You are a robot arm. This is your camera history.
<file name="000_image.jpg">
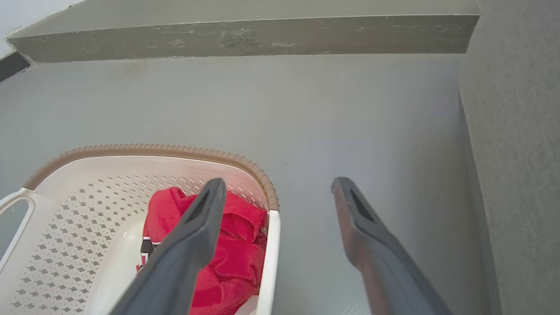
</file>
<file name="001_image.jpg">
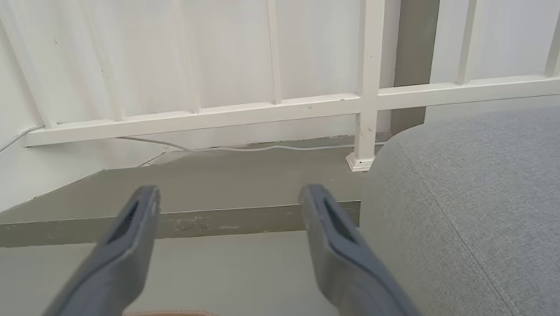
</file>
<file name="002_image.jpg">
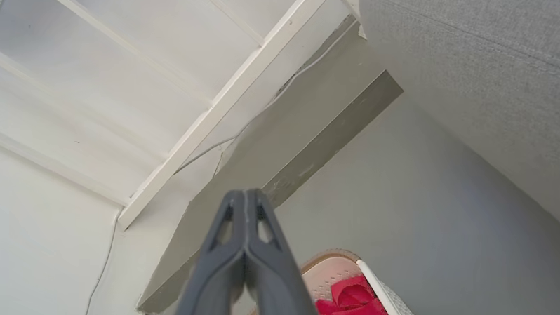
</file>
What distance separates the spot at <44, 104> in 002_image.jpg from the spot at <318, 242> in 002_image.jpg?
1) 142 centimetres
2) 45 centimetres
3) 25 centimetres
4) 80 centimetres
4)
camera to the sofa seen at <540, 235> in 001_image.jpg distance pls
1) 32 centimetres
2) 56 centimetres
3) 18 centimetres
1)
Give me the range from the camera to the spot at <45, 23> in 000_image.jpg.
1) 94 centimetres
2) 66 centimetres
2)
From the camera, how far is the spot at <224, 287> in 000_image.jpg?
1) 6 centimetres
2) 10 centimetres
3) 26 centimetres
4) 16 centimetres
3)
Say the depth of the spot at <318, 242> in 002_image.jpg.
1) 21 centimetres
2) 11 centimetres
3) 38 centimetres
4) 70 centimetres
4)
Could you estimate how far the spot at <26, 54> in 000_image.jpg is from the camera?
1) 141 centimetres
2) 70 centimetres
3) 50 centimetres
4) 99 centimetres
2)
